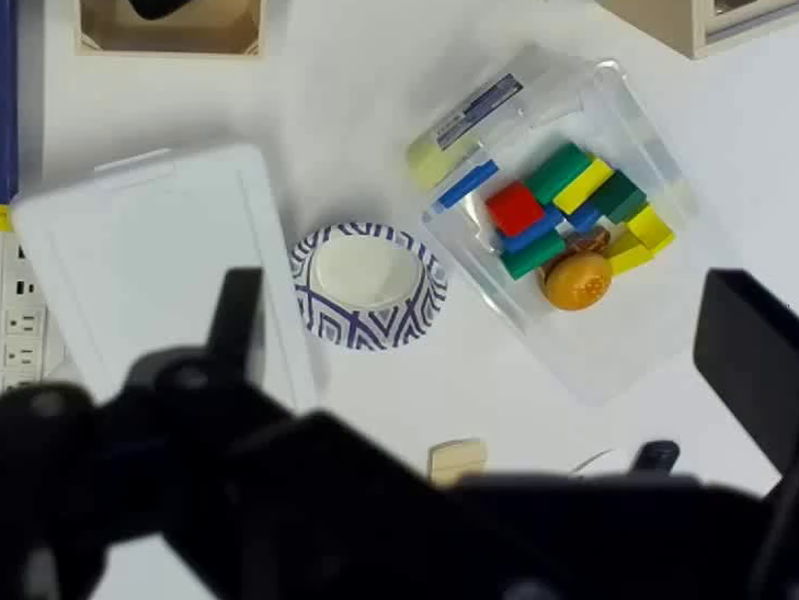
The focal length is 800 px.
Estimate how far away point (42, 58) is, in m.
0.623
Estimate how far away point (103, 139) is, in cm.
66.9
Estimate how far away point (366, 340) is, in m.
0.791
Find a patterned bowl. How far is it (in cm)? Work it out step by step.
Location: (377, 326)
Edges: (299, 302), (444, 268)
Apparent size = sqrt((444 - 299)**2 + (302 - 268)**2) = 149 px
Real size ~ 14.8 cm
Depth = focal length * real size / apparent size = 800 * 14.8 / 149 = 79.5 cm
